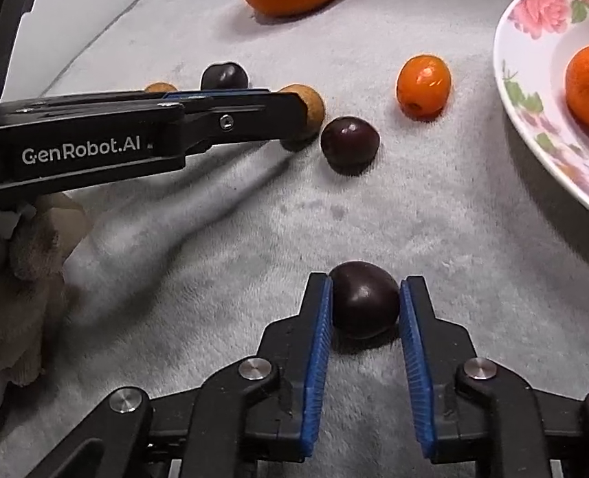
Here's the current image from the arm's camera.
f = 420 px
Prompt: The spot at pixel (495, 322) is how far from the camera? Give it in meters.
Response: 0.12 meters.

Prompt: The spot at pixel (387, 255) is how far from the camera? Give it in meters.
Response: 0.15 meters.

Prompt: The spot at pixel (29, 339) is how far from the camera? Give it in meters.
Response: 0.15 meters.

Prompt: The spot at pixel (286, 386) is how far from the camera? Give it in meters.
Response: 0.08 meters.

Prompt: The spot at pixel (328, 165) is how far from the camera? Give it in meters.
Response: 0.18 meters.

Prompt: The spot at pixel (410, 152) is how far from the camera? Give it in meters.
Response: 0.16 meters.

